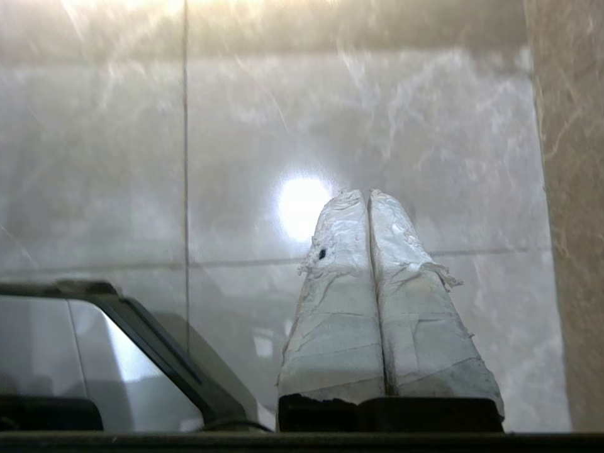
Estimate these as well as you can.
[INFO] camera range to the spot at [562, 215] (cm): 57.0
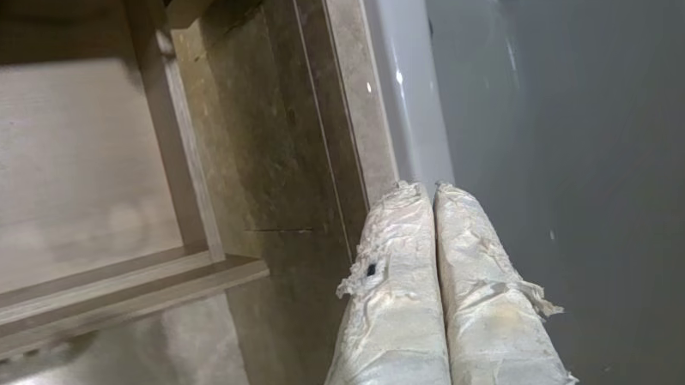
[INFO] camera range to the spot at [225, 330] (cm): 110.0
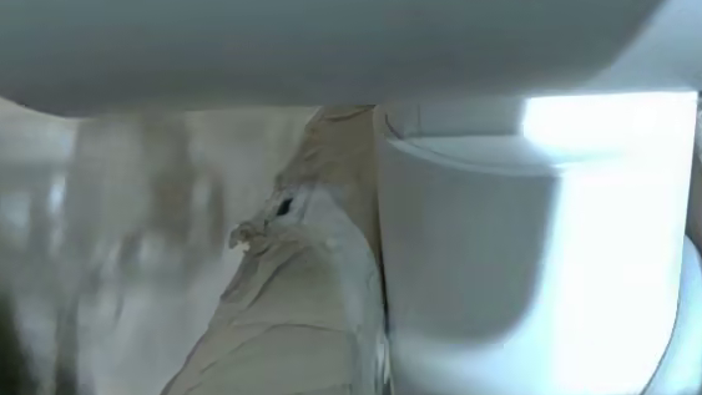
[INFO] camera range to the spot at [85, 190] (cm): 79.6
